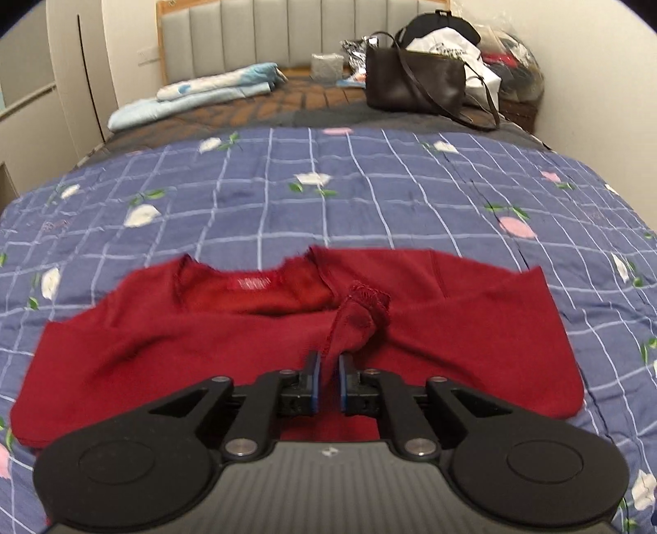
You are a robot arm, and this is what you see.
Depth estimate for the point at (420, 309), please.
24.5 centimetres.
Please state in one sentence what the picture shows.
The picture shows a black robotic gripper in front of a red garment laid on a bed with a blue floral quilt.
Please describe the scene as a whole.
A red garment lies across a bed covered with a blue quilt patterned with white lines and flowers, and a black gripper extends from the bottom of the view. Near the padded headboard are a dark handbag, a folded pale cloth and several other items. Light-coloured walls are visible on either side.
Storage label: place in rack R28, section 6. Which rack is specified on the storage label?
The storage label specifies rack R28.
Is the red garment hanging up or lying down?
The red garment is lying down on the bed.
